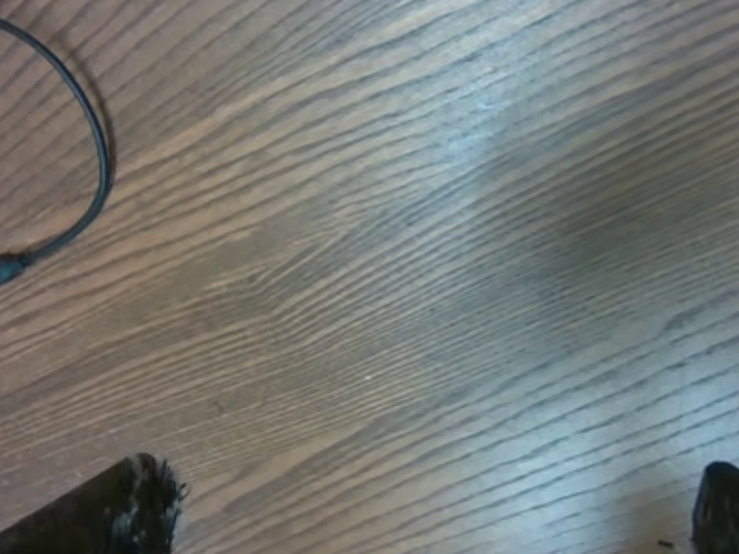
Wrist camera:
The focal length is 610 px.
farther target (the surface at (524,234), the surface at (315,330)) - The surface at (315,330)
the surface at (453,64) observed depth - 9.5 inches
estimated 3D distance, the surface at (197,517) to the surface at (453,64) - 11.2 inches
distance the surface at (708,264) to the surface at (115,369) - 11.8 inches
